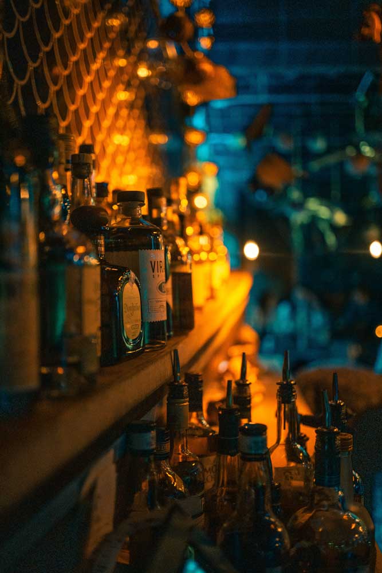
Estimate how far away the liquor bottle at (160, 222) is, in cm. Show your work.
Opposite edges: (155, 188), (168, 337)
Physical size: about 32.7 cm
Size in pixels = sqrt((168 - 155)^2 + (337 - 188)^2) = 150 px
Focal length: about 590 px
Distance = focal length * physical size / size in pixels = 590 * 32.7 / 150 = 128.6 cm
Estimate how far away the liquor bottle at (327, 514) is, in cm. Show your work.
Opposite edges: (326, 393), (326, 572)
Physical size: about 24.4 cm
Size in pixels = 572 - 393 = 179 px
Distance = focal length * physical size / size in pixels = 590 * 24.4 / 179 = 80.4 cm
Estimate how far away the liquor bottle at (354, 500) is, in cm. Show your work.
Opposite edges: (340, 432), (372, 563)
Physical size: about 20.1 cm
Size in pixels = sqrt((372 - 340)^2 + (563 - 432)^2) = 135 px
Distance = focal length * physical size / size in pixels = 590 * 20.1 / 135 = 87.8 cm
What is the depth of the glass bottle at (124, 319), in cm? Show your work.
Opposite edges: (106, 261), (106, 364)
Physical size: about 13.9 cm
Size in pixels = 364 - 261 = 103 px
Distance = focal length * physical size / size in pixels = 590 * 13.9 / 103 = 79.6 cm
